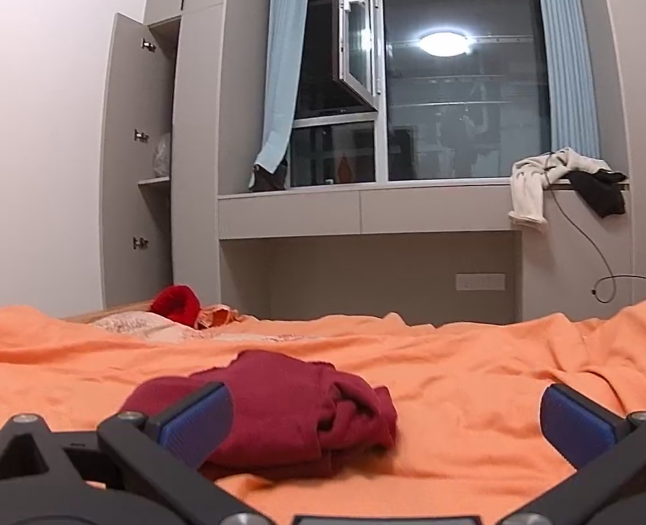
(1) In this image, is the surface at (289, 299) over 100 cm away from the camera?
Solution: Yes
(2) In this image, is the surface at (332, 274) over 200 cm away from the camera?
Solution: Yes
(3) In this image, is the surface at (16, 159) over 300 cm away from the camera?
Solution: No
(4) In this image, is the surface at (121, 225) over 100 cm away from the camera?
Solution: Yes
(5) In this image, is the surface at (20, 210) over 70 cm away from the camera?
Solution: Yes
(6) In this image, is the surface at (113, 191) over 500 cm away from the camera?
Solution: No
